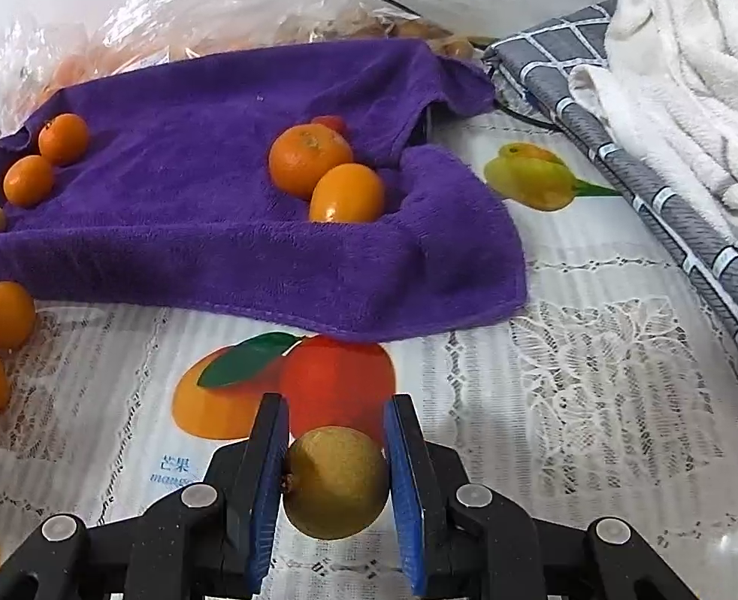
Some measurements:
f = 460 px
The distance between the lens and the surface at (697, 244) is 163mm.
Of the surface at (663, 468) and the surface at (693, 187), the one nearer the lens is the surface at (663, 468).
When the surface at (326, 306) and the surface at (22, 574) are compared by camera distance, the farther is the surface at (326, 306).
The surface at (235, 359) sits 172mm from the camera.
